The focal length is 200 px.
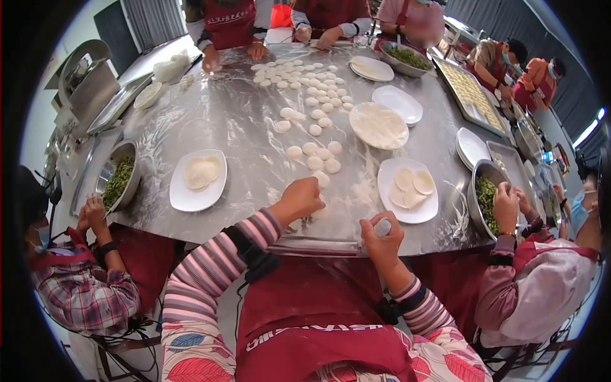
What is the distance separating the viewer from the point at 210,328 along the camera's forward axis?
0.181 m

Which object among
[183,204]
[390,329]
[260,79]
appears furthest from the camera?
[260,79]

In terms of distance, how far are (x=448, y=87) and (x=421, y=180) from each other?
701mm

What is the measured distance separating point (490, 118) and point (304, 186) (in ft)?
3.622

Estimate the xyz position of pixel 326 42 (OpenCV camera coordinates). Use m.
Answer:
(0.053, -0.702, 0.717)

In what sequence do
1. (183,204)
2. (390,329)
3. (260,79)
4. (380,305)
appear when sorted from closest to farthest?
(390,329), (380,305), (183,204), (260,79)

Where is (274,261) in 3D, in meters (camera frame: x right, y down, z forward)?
(-0.074, 0.123, 0.327)

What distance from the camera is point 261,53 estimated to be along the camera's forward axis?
71.1 cm

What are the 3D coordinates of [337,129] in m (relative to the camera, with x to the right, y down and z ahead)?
(0.063, -0.184, 0.550)

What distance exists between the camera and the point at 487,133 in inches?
26.18

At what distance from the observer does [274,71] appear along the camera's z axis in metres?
0.664

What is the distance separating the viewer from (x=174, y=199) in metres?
0.421

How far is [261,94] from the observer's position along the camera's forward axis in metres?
0.611

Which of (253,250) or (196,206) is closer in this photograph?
(253,250)

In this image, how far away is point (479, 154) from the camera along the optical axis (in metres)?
0.560

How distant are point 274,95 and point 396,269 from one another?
0.629m

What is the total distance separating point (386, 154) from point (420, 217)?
0.203 meters

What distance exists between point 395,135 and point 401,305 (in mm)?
437

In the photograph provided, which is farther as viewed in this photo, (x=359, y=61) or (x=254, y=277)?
(x=359, y=61)

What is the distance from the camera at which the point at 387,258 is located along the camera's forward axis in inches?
12.77

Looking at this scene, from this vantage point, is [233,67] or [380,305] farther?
[233,67]

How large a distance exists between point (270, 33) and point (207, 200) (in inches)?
140.75

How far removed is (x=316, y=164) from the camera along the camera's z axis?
0.494 meters
